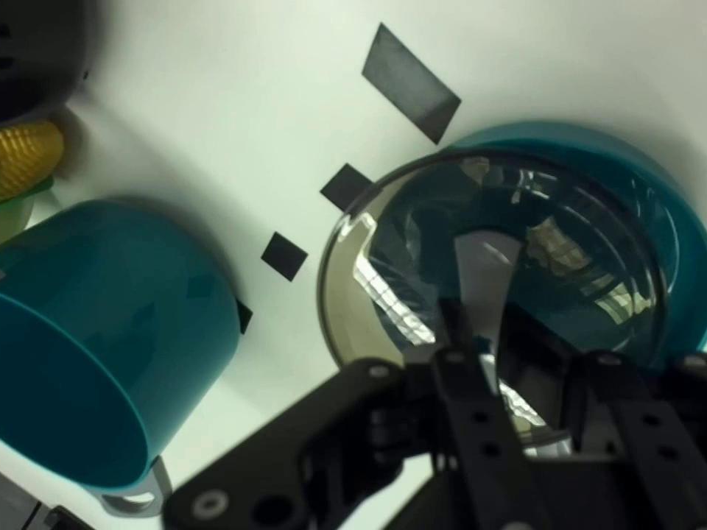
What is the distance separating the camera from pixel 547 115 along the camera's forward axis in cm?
17.2

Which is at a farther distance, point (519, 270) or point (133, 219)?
point (133, 219)

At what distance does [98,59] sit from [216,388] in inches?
7.39

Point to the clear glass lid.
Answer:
(576,221)

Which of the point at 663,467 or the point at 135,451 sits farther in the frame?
the point at 135,451

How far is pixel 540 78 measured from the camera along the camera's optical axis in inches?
6.59

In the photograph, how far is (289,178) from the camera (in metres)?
0.223

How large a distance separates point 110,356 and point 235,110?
0.104m

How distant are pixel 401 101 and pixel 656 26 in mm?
80

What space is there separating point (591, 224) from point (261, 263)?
0.151 meters

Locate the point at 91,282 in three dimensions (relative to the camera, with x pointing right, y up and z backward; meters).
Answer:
(-0.101, -0.007, -0.214)

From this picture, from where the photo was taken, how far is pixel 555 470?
9.1cm

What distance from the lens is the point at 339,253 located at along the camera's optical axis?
0.182 meters

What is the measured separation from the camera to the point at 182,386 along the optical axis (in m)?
0.235

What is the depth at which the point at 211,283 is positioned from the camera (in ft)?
0.838

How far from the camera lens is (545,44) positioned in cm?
16.2

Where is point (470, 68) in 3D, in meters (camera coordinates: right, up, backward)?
(0.038, 0.064, -0.174)

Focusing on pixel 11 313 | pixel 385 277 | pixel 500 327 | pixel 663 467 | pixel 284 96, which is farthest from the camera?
pixel 11 313
